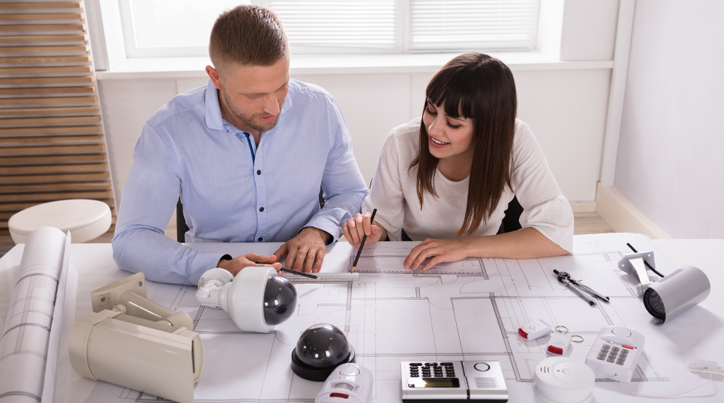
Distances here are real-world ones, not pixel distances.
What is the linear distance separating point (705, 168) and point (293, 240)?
203 centimetres

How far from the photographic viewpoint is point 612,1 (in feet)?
10.5

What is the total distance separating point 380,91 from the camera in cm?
335

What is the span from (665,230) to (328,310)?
237cm

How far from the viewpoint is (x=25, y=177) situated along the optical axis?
328 cm

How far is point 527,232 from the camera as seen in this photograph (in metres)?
1.50

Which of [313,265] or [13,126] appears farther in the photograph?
[13,126]

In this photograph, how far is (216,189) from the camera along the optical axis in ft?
5.44

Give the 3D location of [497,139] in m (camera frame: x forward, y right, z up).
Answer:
(1.54, 0.39, 0.18)

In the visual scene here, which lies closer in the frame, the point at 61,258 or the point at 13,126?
the point at 61,258

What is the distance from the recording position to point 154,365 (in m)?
0.95

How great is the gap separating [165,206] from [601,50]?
282cm

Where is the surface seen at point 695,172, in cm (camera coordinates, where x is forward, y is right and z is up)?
(257, 159, 14)

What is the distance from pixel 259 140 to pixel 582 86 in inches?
96.2

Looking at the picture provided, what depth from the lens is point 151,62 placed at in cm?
349

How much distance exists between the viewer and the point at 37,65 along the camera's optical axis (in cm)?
309

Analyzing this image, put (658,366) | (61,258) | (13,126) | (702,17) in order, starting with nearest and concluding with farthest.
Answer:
(658,366) < (61,258) < (702,17) < (13,126)

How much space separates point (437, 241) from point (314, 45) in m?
2.50

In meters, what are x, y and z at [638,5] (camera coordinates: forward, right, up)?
(3.11, 1.59, 1.13)

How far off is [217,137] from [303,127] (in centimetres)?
27

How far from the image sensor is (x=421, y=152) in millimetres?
1666

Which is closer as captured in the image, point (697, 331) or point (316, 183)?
point (697, 331)

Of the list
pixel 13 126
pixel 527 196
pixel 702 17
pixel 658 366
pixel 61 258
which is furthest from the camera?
pixel 13 126
